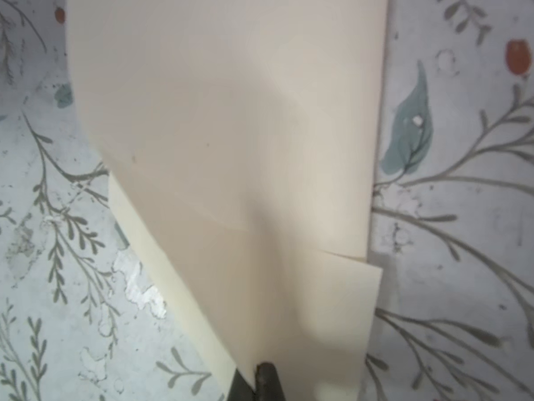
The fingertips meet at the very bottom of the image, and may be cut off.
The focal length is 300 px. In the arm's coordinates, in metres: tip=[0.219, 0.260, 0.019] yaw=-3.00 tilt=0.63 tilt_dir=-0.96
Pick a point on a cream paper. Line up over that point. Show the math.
Cream paper: at (282, 13)
Going straight down, the gripper lands at: (261, 371)
Offset right in the image: about 0.011 m
Offset up in the image: about 0.112 m
Image right, in the arm's axes = (cos(yaw), sin(yaw)) = (cos(-3.00), sin(-3.00)) = (-0.990, -0.141)
Image up, in the arm's axes = (-sin(yaw), cos(yaw)) = (0.141, -0.990)
Move = offset right * image right + offset up * image up = 0.011 * (-0.990, -0.141) + 0.112 * (0.141, -0.990) = (0.005, -0.112) m
New position = tip + move = (0.219, 0.260) + (0.005, -0.112) = (0.224, 0.148) m
Length of the move = sqrt(0.005^2 + (-0.112)^2) = 0.112 m
Lined up before moving (within 0.02 m)? 0.112 >= 0.02, so no
